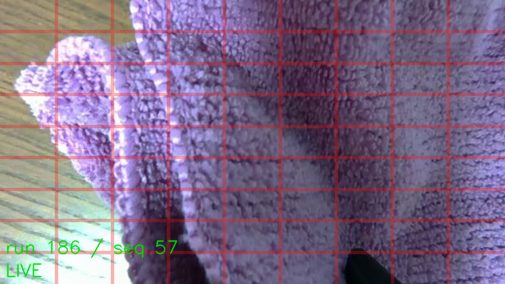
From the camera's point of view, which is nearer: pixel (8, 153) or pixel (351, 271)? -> pixel (351, 271)
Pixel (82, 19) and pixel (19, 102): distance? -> ~2.3 inches
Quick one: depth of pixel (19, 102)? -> ~7.5 inches
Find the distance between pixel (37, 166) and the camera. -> ~7.6 inches
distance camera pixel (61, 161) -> ~7.6 inches
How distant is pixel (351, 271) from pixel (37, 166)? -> ~7.3 inches
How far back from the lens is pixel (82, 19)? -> ~7.7 inches
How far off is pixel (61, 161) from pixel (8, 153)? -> ~1.1 inches
